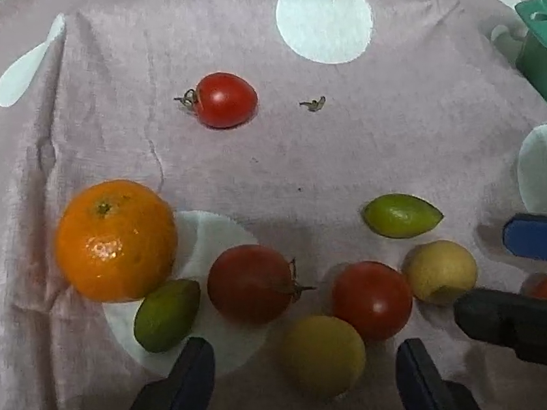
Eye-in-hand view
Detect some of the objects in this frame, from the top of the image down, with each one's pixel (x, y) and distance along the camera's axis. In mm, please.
red tomato: [220, 100], 173 mm
small green fruit: [392, 216], 162 mm
yellow round fruit: [438, 272], 145 mm
red tomato: [250, 284], 128 mm
red tomato: [375, 298], 129 mm
small green fruit: [168, 314], 123 mm
yellow round fruit: [324, 356], 116 mm

